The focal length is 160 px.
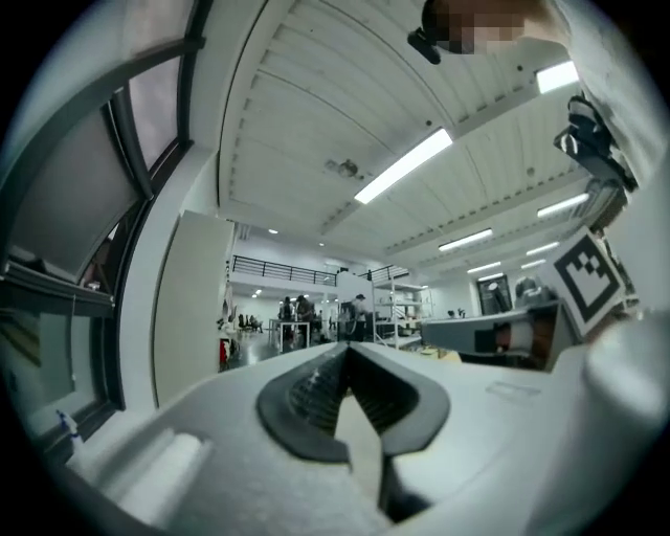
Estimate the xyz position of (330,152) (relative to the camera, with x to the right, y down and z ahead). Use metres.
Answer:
(-0.102, -1.244, 1.499)

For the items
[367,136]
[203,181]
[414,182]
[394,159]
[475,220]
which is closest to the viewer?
[203,181]

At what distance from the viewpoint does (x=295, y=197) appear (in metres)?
2.17

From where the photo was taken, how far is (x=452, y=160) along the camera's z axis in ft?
4.71

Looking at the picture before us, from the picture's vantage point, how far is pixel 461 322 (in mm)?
110

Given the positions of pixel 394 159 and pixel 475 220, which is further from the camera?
pixel 475 220

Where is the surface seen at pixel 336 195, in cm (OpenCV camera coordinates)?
(-4.4, -102.3, 215.4)

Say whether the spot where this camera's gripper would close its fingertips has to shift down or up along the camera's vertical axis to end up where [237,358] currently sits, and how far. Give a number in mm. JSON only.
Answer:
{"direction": "down", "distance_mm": 1565}

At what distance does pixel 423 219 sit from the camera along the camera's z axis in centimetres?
263.8

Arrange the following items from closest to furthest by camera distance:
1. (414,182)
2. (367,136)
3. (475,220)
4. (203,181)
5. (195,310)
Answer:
1. (195,310)
2. (203,181)
3. (367,136)
4. (414,182)
5. (475,220)

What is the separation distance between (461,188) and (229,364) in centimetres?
435.7

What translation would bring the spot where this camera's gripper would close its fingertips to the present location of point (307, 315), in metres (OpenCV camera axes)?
(-0.831, 1.212, 3.747)

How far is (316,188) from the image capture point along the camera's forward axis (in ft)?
6.66

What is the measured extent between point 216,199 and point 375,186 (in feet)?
6.78

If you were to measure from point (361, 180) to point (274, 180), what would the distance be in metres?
1.14

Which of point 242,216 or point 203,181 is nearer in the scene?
point 203,181

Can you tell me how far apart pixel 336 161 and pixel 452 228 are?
2.47m

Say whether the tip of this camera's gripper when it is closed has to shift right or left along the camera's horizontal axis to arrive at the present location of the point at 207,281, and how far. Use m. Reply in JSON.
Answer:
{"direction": "left", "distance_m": 0.872}

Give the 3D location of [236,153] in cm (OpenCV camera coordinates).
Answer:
(-118.1, -128.8, 137.6)

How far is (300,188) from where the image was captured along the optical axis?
202.3 cm

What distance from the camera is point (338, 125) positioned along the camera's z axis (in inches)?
47.16

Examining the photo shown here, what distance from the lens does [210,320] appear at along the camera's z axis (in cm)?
81.0

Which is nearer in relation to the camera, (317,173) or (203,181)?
(203,181)

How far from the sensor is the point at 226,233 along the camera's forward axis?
99.6 centimetres

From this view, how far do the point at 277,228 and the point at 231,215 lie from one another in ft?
2.50

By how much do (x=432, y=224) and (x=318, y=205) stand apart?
2180mm

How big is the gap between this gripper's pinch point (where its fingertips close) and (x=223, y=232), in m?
1.26
